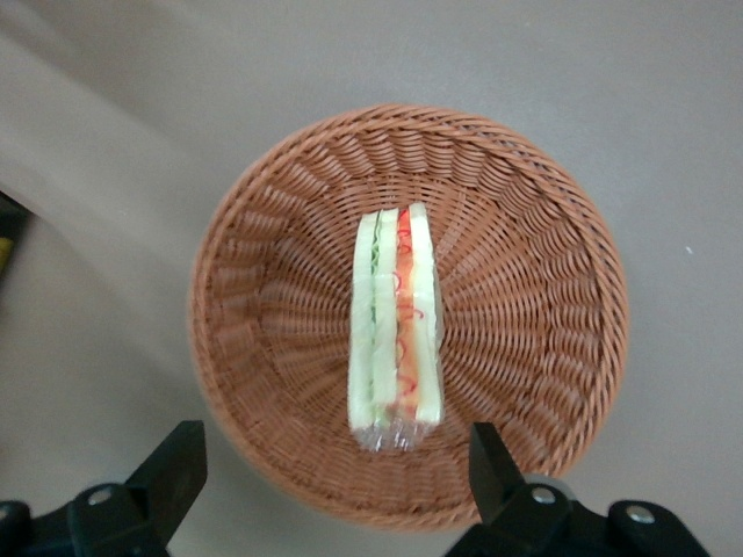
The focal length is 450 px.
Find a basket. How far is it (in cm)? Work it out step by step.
Position in the image: (529, 269)
Edge pixels: (218, 420), (596, 209)
Apparent size = sqrt((596 - 218)^2 + (420 - 209)^2) = 433 px
Physical size ≈ 29.1 cm
Distance = focal length * physical size / apparent size = 450 * 29.1 / 433 = 30.2 cm
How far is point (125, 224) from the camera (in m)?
0.36
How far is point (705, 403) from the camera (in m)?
0.33
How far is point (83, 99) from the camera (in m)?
0.35
